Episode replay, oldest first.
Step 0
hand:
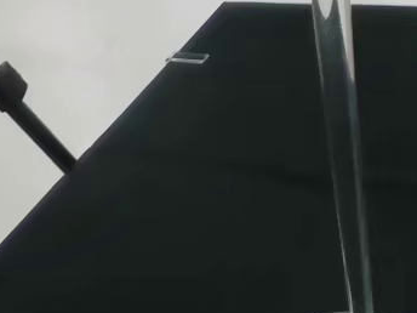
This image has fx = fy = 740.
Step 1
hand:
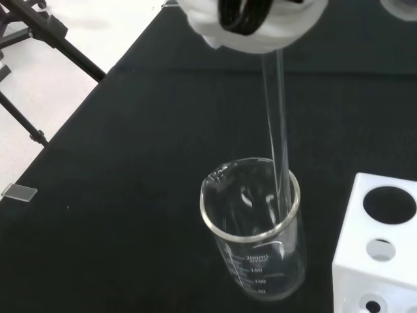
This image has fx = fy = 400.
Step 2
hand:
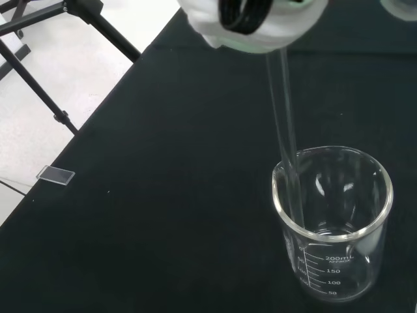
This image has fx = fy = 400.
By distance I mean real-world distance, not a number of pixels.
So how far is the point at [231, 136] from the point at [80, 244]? 185 millimetres
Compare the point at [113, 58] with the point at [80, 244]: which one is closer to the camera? the point at [80, 244]
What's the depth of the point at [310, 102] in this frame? 429 millimetres
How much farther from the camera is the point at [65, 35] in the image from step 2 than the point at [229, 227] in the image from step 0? 1820 millimetres
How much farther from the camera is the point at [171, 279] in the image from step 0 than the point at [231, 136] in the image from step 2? 129 millimetres
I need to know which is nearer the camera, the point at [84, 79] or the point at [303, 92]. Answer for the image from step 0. the point at [303, 92]
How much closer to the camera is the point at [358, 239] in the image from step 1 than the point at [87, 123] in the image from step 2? 267 millimetres
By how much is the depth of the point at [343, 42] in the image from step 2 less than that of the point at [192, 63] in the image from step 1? 93 millimetres
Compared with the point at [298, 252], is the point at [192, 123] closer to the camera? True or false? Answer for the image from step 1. false
